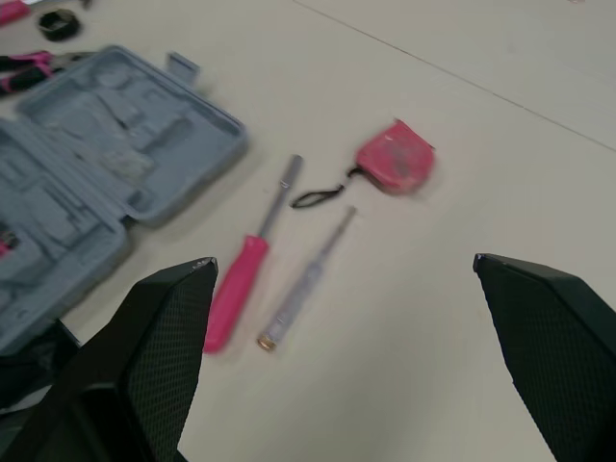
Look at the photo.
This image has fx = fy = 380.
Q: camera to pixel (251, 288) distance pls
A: ~26.5 centimetres
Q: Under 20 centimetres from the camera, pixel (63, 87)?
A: no
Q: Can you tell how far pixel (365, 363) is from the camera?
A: ~24.2 centimetres
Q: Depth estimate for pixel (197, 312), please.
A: ~8.7 centimetres
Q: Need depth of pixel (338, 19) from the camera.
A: ~41.7 centimetres
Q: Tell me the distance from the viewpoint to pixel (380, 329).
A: ~25.2 centimetres
